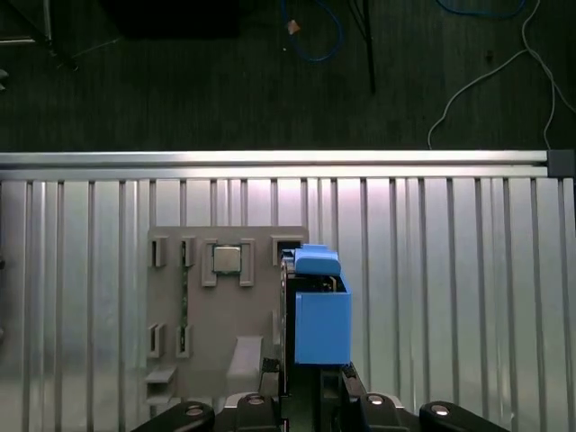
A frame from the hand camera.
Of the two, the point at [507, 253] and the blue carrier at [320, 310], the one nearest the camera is the blue carrier at [320, 310].
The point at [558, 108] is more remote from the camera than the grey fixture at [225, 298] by 898 millimetres.
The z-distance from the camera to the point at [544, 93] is 1350 millimetres.
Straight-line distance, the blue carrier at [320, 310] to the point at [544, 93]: 1649 millimetres.
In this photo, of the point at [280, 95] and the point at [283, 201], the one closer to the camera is the point at [283, 201].
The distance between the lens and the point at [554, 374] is 474 millimetres.
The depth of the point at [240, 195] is 467 millimetres.
